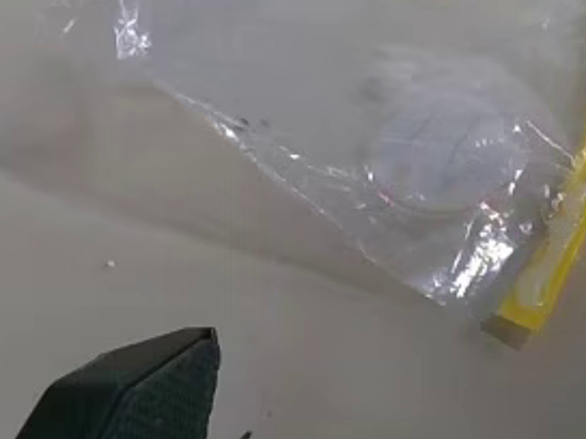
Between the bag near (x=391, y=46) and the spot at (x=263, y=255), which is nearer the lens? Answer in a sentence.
Of the spot at (x=263, y=255) and the bag near (x=391, y=46), nearest the camera position is the spot at (x=263, y=255).
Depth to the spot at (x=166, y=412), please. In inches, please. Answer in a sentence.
The distance between the lens and the spot at (x=166, y=412) is 3.4 inches.
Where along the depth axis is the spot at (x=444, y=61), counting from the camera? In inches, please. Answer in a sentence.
The distance between the camera and the spot at (x=444, y=61) comes out to 9.4 inches.
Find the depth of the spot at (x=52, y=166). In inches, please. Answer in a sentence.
The camera sees the spot at (x=52, y=166) at a depth of 8.5 inches.
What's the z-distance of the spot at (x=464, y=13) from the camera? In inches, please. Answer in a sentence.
Relative to the camera, the spot at (x=464, y=13) sits at a depth of 10.1 inches.
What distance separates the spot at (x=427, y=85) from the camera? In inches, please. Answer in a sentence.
Measured from the camera, the spot at (x=427, y=85) is 9.1 inches away.
